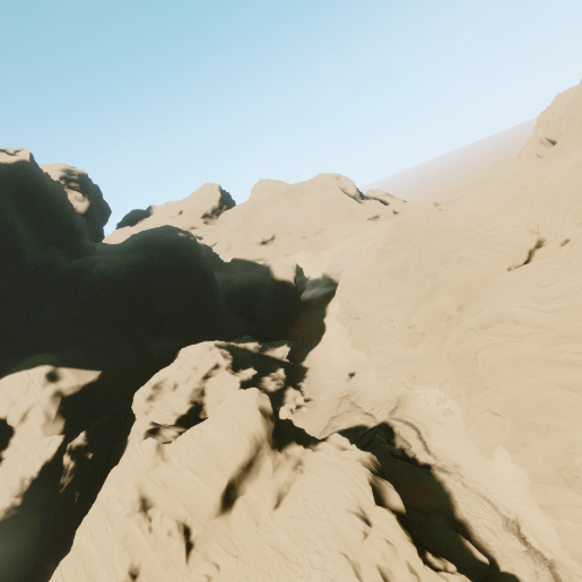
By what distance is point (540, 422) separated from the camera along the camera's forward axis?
871 inches

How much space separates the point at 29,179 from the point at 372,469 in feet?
199

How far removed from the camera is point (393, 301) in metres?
44.9

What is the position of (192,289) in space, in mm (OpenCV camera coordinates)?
(-15485, -172, 58050)

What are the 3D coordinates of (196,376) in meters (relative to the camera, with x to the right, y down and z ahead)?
(-10.88, 9.94, 42.39)

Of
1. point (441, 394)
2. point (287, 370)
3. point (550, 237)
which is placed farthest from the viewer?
point (287, 370)

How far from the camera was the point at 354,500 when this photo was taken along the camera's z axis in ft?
69.2

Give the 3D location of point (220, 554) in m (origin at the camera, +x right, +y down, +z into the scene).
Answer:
(-3.76, 14.34, 20.03)

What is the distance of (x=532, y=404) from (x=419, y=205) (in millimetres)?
29905

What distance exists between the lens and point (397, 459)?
30823 mm

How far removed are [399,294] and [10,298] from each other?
4993 cm

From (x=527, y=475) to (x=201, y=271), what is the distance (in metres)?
50.4

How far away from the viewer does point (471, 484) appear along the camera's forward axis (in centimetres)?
2557

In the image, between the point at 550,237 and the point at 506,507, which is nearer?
the point at 506,507

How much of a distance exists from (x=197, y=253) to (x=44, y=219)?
2264 cm

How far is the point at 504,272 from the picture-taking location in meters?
29.5

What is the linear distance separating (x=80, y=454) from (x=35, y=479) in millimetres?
4033

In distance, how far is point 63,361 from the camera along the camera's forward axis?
43833mm

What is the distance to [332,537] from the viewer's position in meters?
19.0

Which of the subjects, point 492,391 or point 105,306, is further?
point 105,306

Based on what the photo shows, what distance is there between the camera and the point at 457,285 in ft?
106

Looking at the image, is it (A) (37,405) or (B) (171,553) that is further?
(A) (37,405)

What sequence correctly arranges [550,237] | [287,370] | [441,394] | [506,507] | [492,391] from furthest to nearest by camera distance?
[287,370], [441,394], [550,237], [492,391], [506,507]
